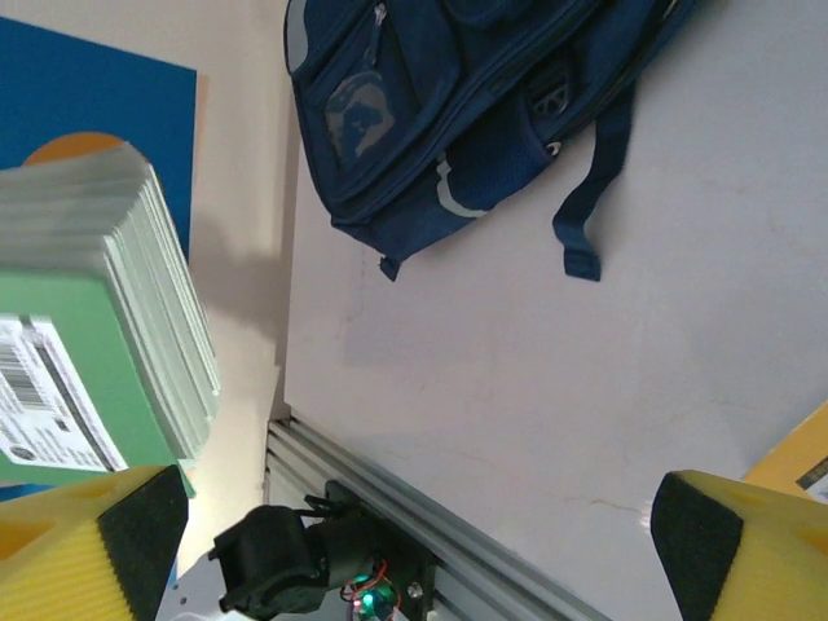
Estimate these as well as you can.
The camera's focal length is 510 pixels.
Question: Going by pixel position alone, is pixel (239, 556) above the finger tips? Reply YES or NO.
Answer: NO

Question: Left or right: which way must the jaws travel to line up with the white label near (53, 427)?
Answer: left

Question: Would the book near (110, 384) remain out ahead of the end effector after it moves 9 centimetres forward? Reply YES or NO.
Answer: NO

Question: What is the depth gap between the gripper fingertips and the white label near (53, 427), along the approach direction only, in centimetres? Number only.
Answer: 5.0

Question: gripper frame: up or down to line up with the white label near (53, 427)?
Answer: down

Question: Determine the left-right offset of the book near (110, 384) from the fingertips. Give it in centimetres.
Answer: left by 8.5

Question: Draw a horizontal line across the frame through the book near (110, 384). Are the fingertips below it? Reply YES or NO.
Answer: YES

